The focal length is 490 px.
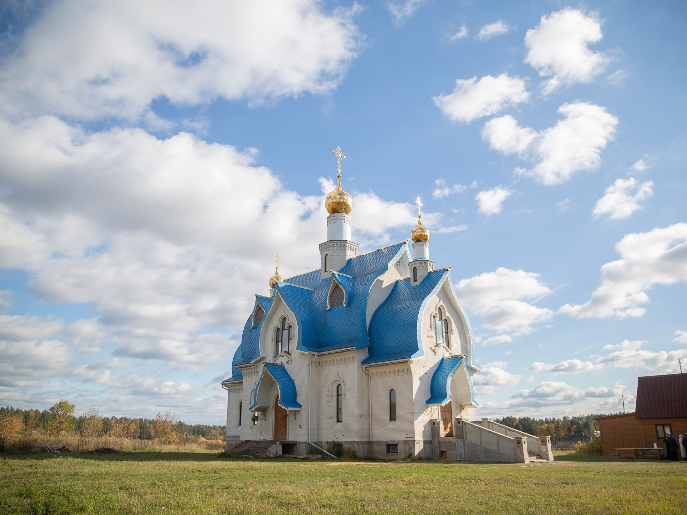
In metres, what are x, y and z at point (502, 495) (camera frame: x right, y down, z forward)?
(2.75, 4.11, 8.40)

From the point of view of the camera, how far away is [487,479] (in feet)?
34.9

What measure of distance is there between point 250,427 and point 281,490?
19.3 meters

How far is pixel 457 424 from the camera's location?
815 inches

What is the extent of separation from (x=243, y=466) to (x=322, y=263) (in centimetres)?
1408

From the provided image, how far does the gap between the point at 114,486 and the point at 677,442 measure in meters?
19.5

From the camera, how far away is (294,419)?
22909 mm

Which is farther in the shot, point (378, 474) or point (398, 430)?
point (398, 430)

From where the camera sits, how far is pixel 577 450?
26.8 m

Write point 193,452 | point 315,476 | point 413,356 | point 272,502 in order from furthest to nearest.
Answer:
point 193,452 > point 413,356 > point 315,476 > point 272,502

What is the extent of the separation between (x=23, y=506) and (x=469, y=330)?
808 inches

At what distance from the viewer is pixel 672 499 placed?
773 centimetres

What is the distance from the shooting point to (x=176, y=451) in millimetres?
25775

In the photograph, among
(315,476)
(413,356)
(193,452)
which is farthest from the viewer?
(193,452)

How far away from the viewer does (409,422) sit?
66.2 ft

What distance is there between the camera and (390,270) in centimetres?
2465

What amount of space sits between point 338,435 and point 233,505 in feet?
48.1

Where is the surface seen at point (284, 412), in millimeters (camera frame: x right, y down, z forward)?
(-2870, 7631, 24111)

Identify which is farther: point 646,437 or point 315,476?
point 646,437

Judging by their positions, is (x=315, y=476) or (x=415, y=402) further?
(x=415, y=402)

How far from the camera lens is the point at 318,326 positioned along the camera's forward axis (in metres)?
24.2

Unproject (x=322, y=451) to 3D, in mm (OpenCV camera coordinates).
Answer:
(-898, 8627, 21719)

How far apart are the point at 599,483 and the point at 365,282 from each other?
15.3 m
